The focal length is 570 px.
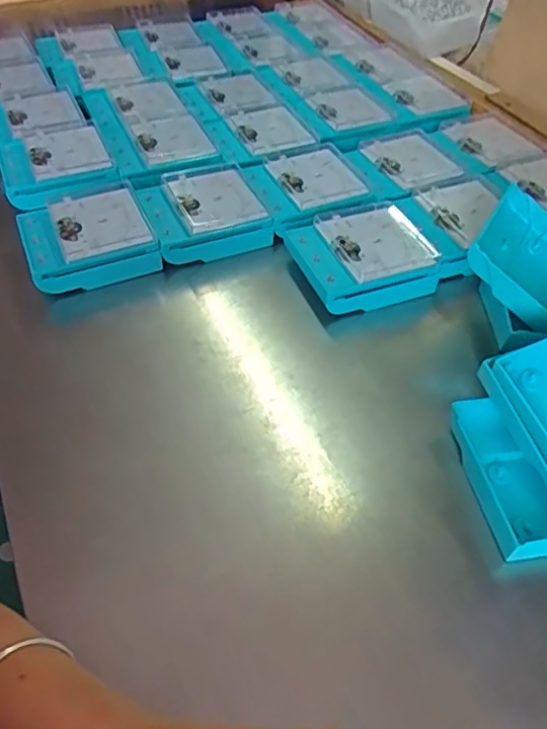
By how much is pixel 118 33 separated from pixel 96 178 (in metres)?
0.40

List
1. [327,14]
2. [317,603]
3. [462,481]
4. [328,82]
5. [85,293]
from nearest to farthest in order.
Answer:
1. [317,603]
2. [462,481]
3. [85,293]
4. [328,82]
5. [327,14]

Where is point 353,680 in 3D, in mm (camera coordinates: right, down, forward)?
(47, 186, 336)

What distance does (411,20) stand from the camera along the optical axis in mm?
822

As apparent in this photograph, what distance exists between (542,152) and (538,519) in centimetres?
44.8

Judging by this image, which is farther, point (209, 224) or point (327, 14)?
point (327, 14)

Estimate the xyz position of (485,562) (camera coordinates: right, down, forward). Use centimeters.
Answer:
(14.0, 13.0, 37.7)

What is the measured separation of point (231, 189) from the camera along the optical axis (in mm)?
584

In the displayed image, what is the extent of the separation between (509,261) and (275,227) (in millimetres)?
219

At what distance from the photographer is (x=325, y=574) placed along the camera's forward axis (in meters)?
0.37

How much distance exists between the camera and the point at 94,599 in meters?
0.37

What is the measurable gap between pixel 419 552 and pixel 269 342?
0.21 m

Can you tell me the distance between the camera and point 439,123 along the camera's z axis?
701mm

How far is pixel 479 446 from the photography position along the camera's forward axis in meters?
0.42

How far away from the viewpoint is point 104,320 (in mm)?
511

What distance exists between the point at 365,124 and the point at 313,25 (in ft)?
1.09

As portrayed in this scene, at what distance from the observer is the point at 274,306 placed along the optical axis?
1.695 ft

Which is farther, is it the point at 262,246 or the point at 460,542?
the point at 262,246

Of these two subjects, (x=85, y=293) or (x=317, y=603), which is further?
(x=85, y=293)

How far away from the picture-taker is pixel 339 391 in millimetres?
450

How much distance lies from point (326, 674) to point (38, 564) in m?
0.22

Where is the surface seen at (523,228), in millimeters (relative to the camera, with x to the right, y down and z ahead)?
(219, -119, 502)

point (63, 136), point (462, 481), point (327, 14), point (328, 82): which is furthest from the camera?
point (327, 14)
